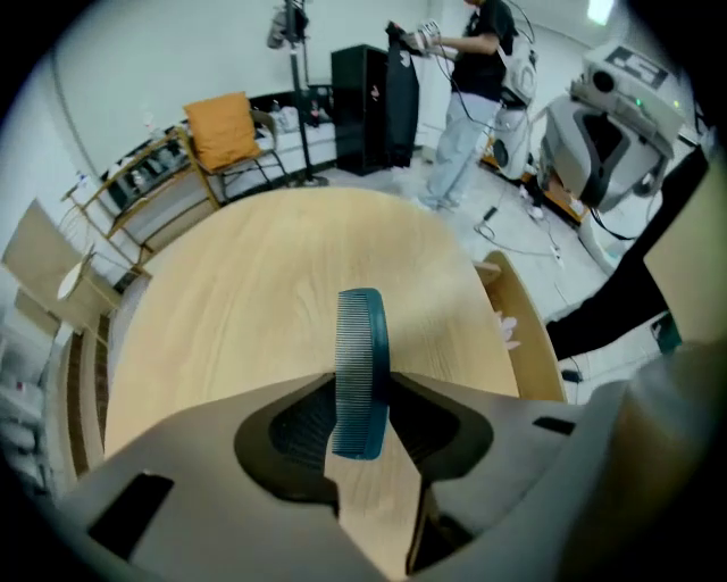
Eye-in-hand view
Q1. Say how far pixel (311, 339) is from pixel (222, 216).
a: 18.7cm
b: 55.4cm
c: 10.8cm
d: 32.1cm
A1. d

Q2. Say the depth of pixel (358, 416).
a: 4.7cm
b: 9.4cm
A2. b

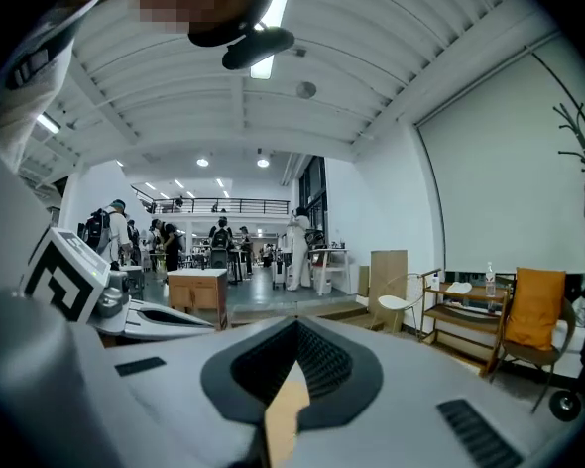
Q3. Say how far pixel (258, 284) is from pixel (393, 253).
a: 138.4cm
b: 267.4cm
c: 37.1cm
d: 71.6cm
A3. b

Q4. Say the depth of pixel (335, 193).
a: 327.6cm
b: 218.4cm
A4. a

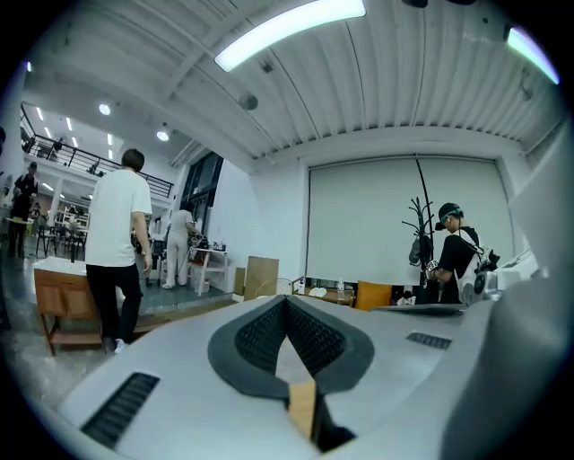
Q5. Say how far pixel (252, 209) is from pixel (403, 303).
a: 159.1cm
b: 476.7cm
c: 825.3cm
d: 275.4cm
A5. d

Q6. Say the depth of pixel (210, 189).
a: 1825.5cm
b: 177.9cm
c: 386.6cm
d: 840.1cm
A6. c

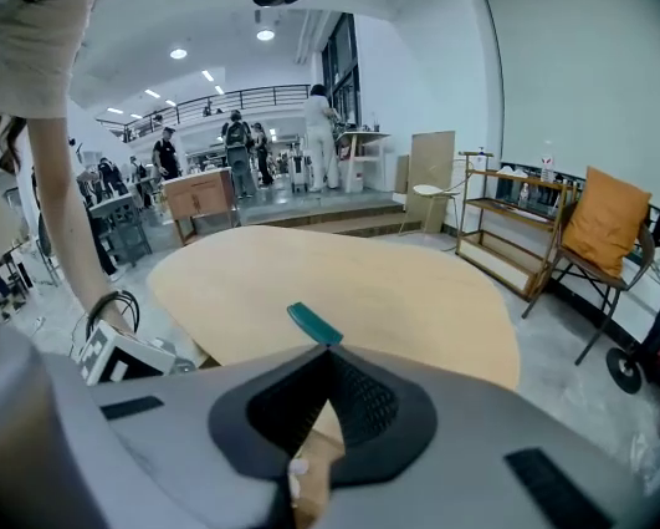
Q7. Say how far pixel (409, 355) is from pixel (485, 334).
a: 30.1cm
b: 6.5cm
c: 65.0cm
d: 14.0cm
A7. d

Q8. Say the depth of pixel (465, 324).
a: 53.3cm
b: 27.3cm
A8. b

